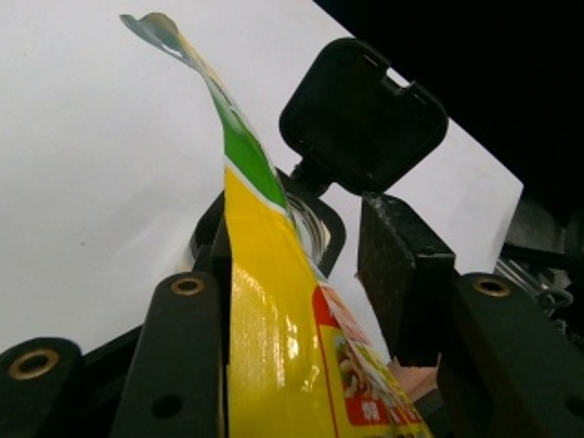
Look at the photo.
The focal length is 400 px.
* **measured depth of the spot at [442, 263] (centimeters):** 8.0
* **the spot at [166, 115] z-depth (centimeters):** 31.3
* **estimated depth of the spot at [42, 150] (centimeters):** 26.1
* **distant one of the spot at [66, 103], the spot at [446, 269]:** spot at [66, 103]
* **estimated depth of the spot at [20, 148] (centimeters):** 25.6
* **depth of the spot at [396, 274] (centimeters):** 8.7
